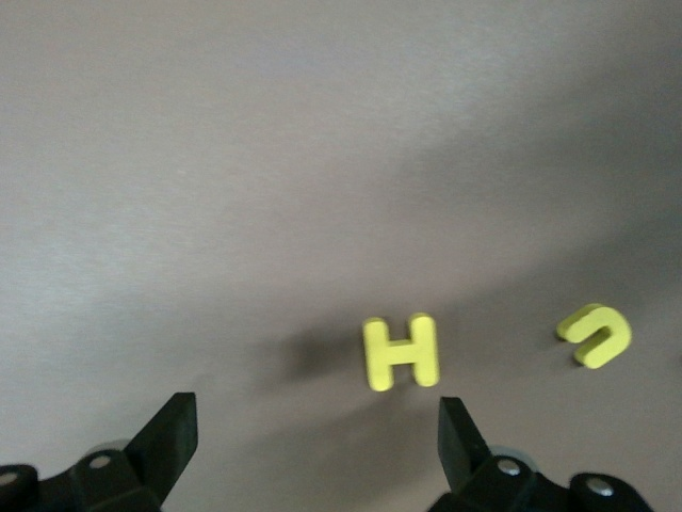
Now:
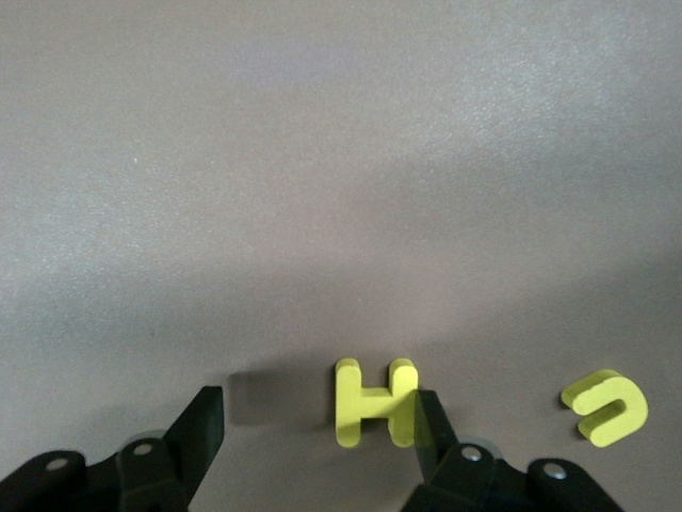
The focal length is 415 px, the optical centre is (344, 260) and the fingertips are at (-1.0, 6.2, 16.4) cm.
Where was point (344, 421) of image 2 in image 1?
[374, 369]
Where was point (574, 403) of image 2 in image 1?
[568, 334]
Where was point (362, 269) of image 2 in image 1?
[379, 241]
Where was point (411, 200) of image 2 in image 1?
[413, 179]
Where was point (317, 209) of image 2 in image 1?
[335, 195]
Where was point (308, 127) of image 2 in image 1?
[319, 128]
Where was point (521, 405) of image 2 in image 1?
[523, 342]
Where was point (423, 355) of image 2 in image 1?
[439, 308]
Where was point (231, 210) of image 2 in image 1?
[264, 204]
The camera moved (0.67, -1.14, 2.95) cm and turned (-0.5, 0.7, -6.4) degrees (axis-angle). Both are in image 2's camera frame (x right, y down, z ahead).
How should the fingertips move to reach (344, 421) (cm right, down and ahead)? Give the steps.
Match in image 1: (374, 369)
Lens distortion: small
Without the rotation = (374, 369) rotated by (0.5, -0.7, 6.4) degrees = (357, 367)
Parallax in y = 367 − 421 = -54 px
Pixels from centre = 367 − 260 = 107 px
Depth = (focal length × move down − pixels from centre × move ahead) ÷ parallax = (415 × (-1.14) − 107 × 2.95) ÷ (-54) = (-473.1 − 315.65) ÷ (-54) = -788.75 ÷ (-54) = 14.6 cm
Right of the camera = (x − centre x) × depth ÷ focal length = (344 − 344) × 14.6 ÷ 415 = 0.0 cm
Down from the camera = (y − centre y) × depth ÷ focal length = (421 − 260) × 14.6 ÷ 415 = 5.7 cm
Offset = (right, down, depth) − fingertips = (0.0, 5.7, 14.6) − (-1.0, 6.2, 16.4) = (1.0, -0.5, -1.8) cm
Between the fingers? yes
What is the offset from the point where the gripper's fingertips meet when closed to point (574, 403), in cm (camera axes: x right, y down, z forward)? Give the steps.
Match in image 1: (568, 334)
Lens distortion: small
Without the rotation = (568, 334) rotated by (0.5, -0.7, 6.4) degrees = (552, 354)
Parallax in y = 354 − 403 = -49 px
Pixels from centre = 354 − 260 = 94 px
Depth = (focal length × move down − pixels from centre × move ahead) ÷ parallax = (415 × (-1.14) − 94 × 2.95) ÷ (-49) = (-473.1 − 277.3) ÷ (-49) = -750.4 ÷ (-49) = 15.3 cm
Right of the camera = (x − centre x) × depth ÷ focal length = (574 − 344) × 15.3 ÷ 415 = 8.5 cm
Down from the camera = (y − centre y) × depth ÷ focal length = (403 − 260) × 15.3 ÷ 415 = 5.3 cm
Offset = (right, down, depth) − fingertips = (8.5, 5.3, 15.3) − (-1.0, 6.2, 16.4) = (9.5, -0.9, -1.1) cm
Between the fingers? no
